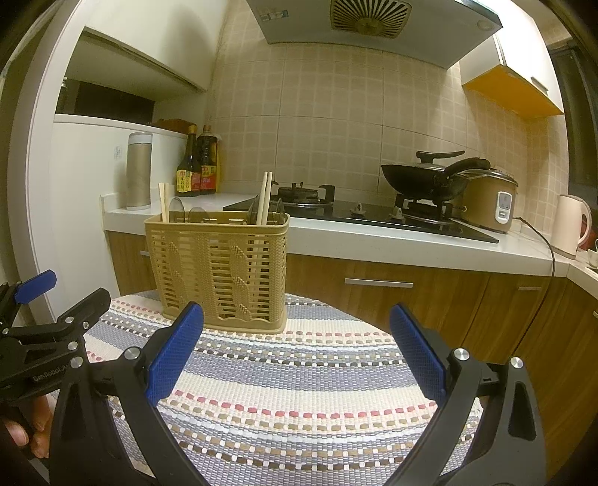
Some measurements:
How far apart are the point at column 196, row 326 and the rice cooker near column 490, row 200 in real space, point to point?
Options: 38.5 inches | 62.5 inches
38.5 inches
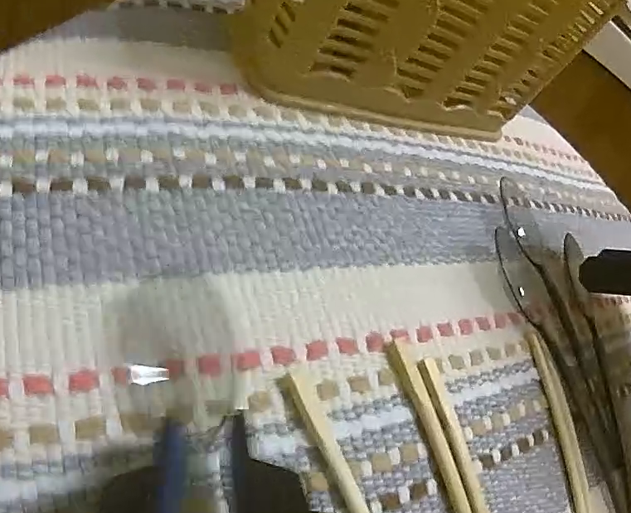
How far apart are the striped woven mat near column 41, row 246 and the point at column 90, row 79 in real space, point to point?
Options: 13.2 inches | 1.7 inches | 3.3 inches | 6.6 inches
3.3 inches
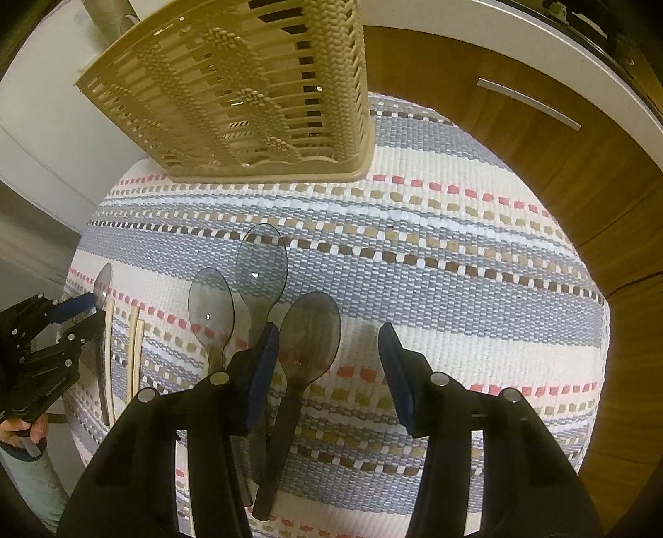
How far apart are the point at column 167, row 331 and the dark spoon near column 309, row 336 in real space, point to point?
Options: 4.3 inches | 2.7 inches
4.3 inches
